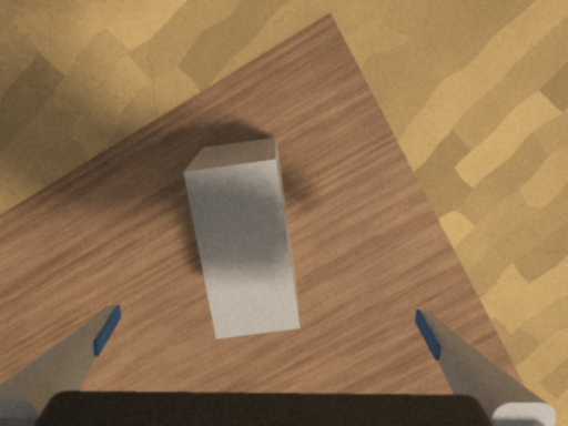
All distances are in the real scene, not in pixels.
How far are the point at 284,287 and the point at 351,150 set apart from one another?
79 mm

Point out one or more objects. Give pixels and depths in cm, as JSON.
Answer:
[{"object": "block", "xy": [243, 237], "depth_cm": 20.2}]

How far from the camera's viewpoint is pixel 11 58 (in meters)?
0.234

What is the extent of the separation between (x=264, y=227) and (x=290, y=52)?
86mm

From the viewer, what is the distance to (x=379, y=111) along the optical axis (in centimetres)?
24.3

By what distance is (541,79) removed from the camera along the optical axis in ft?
0.788

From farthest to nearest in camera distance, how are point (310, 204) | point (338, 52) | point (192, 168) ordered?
1. point (310, 204)
2. point (338, 52)
3. point (192, 168)

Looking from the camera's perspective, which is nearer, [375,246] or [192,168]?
[192,168]

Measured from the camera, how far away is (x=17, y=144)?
0.245 meters

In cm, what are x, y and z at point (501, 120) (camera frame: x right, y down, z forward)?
(10.3, -4.4, 24.5)

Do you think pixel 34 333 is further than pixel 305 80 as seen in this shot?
Yes

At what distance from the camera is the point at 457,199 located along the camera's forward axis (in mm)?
256

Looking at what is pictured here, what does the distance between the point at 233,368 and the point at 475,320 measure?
13.1 centimetres

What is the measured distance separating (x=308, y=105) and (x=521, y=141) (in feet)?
0.338

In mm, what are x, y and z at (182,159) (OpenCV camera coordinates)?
(-48, -26, 248)

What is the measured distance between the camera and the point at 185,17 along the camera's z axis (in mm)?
230

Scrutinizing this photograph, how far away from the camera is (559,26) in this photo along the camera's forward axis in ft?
0.767

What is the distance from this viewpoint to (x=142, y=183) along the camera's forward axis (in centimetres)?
25.1
